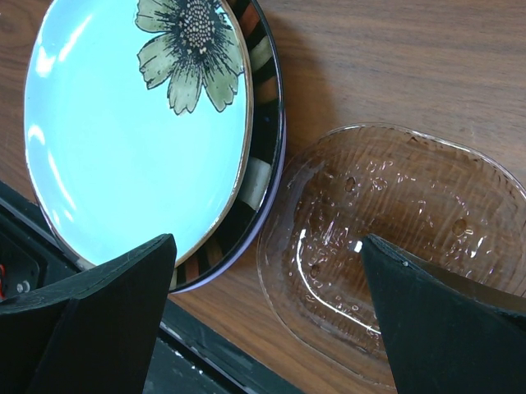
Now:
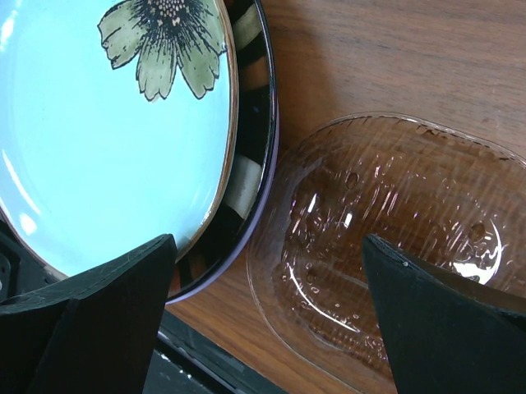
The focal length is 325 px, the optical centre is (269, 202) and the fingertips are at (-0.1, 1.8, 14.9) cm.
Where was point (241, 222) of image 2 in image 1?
[252, 215]
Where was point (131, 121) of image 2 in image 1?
[161, 131]
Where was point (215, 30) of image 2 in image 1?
[235, 56]
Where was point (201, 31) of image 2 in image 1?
[224, 57]
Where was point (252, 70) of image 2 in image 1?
[265, 87]
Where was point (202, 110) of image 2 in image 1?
[222, 121]
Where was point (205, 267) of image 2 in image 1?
[221, 255]
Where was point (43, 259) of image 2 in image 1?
[77, 253]
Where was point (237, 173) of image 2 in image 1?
[251, 172]
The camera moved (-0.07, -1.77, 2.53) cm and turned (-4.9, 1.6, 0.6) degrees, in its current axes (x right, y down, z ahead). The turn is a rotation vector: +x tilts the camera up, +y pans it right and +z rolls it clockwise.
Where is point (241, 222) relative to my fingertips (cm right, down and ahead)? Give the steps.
Same point in image 1: (252, 215)
Lens distortion: small
Corrected for the turn = (252, 215) rotated by (4.9, -1.6, -0.6) degrees = (243, 187)
Parallax in y = 187 − 222 = -35 px
Pixels from centre = 187 − 202 = -15 px
Depth = (focal length × move down − pixels from centre × move ahead) / parallax = (325 × (-1.77) − (-15) × 2.53) / (-35) = (-575.25 − (-37.95)) / (-35) = -537.3 / (-35) = 15.4 cm
Right of the camera = (x − centre x) × depth / focal length = (241 − 269) × 15.4 / 325 = -1.3 cm
Down from the camera = (y − centre y) × depth / focal length = (222 − 202) × 15.4 / 325 = 0.9 cm
From the fingertips = (right, down, depth) − fingertips = (-1.3, 0.9, 15.4) − (-0.1, 1.8, 14.9) = (-1.2, -0.9, 0.5) cm
Would the fingertips close on that exact spot? maybe
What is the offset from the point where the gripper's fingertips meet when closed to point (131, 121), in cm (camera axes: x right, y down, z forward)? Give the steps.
Same point in image 1: (161, 131)
Lens distortion: small
Corrected for the turn = (161, 131) rotated by (4.9, -1.6, -0.6) degrees = (147, 102)
Parallax in y = 102 − 121 = -19 px
Pixels from centre = 102 − 202 = -100 px
Depth = (focal length × move down − pixels from centre × move ahead) / parallax = (325 × (-1.77) − (-100) × 2.53) / (-19) = (-575.25 − (-253)) / (-19) = -322.25 / (-19) = 17.0 cm
Right of the camera = (x − centre x) × depth / focal length = (131 − 269) × 17.0 / 325 = -7.2 cm
Down from the camera = (y − centre y) × depth / focal length = (121 − 202) × 17.0 / 325 = -4.2 cm
From the fingertips = (right, down, depth) − fingertips = (-7.2, -4.2, 17.0) − (-0.1, 1.8, 14.9) = (-7.1, -6.0, 2.1) cm
Would the fingertips close on that exact spot? no
